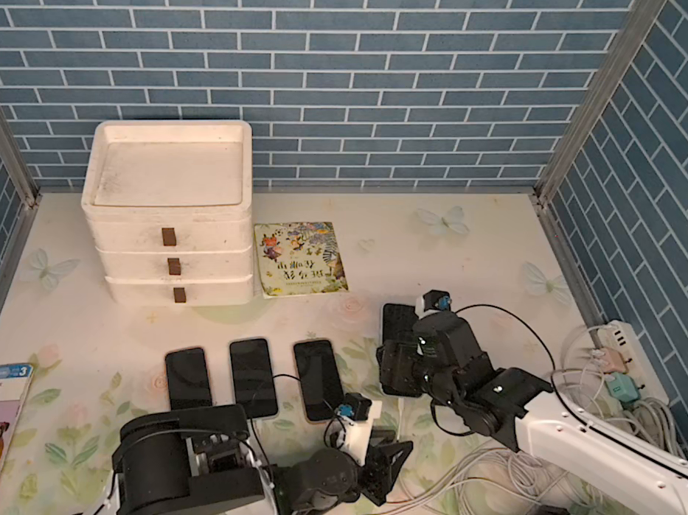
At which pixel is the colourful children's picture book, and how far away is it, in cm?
(298, 258), 111.2 cm
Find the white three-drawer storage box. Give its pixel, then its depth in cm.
(167, 205), 86.4 cm
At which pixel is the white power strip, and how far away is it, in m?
(621, 336), 0.979 m
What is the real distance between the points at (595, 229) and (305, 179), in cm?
60.9
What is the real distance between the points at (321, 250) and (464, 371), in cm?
51.1
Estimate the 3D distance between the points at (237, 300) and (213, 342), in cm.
9.5
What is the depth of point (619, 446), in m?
0.51
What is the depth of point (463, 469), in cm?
82.7
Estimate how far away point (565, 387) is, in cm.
92.3
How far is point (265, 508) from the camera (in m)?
0.64
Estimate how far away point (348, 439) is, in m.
0.75
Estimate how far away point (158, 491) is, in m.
0.48
